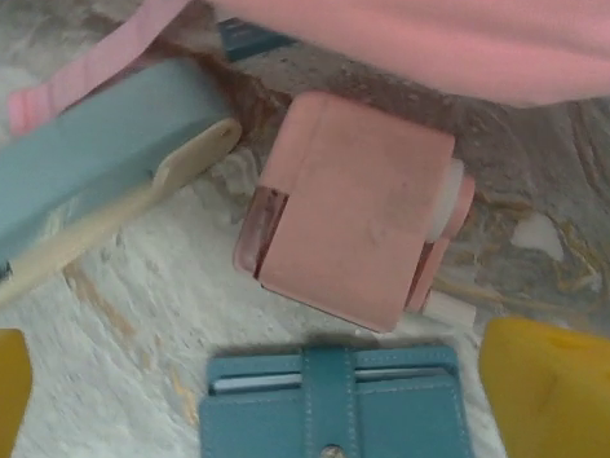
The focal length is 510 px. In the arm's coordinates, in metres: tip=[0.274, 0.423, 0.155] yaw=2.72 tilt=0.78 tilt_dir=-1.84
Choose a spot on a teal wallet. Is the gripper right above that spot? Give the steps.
Teal wallet: pixel (328, 405)
Where the gripper would land: (298, 335)
Offset right in the picture ≈ 0.012 m
Offset up in the picture ≈ -0.026 m
Picture right, in the arm's axes = (cos(yaw), sin(yaw)) = (cos(2.72), sin(2.72)) = (-0.912, 0.409)
Picture up, in the arm's axes = (-sin(yaw), cos(yaw)) = (-0.409, -0.912)
Move = offset right × picture right + offset up × picture up = 0.012 × (-0.912, 0.409) + (-0.026) × (-0.409, -0.912) = (0.000, 0.029) m
Target = tip + move = (0.274, 0.423) + (0.000, 0.029) = (0.274, 0.452) m
Length of the move = √(0.000² + 0.029²) = 0.029 m
Lined up (within 0.02 m)? 0.029 ≥ 0.02, so no
